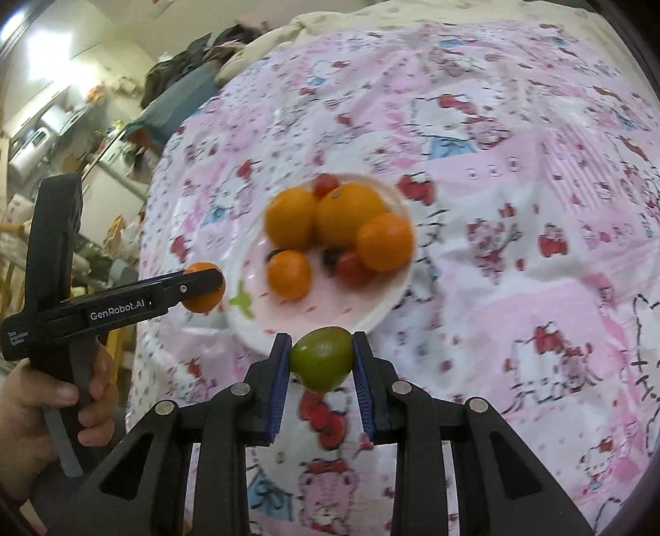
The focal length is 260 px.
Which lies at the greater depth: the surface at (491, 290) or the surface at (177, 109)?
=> surface at (177, 109)
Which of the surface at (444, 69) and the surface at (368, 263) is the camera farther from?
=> surface at (444, 69)
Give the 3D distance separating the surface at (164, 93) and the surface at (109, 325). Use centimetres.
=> 68.3
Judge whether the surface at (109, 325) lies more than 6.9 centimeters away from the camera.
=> Yep
